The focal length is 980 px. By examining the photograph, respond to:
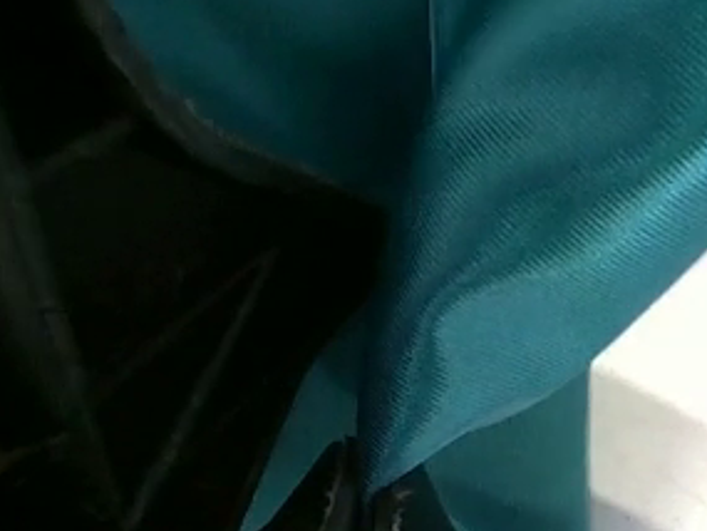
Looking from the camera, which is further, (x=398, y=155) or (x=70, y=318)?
(x=398, y=155)

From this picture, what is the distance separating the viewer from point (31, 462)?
7.7 cm

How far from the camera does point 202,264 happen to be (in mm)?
108

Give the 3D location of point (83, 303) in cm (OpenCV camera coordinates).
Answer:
(-2.5, 0.4, 9.3)

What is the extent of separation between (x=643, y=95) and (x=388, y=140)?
3.9cm

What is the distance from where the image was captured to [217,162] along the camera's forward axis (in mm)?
95

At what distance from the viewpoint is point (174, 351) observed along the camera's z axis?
0.109m

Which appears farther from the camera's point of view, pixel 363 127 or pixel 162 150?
pixel 363 127

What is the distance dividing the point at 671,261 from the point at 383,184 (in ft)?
0.146

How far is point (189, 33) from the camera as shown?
5.73 inches

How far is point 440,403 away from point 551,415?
0.052m

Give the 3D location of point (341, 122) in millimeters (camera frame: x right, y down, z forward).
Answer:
(-2, -20, 144)

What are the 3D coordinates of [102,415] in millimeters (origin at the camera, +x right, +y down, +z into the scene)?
(-26, 16, 101)

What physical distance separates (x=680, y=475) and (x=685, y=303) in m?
0.036

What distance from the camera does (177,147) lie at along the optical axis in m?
0.089

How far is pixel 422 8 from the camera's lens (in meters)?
0.136

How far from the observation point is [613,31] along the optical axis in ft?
0.388

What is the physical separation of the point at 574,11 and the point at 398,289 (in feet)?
0.137

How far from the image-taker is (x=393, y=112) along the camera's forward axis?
0.465 ft
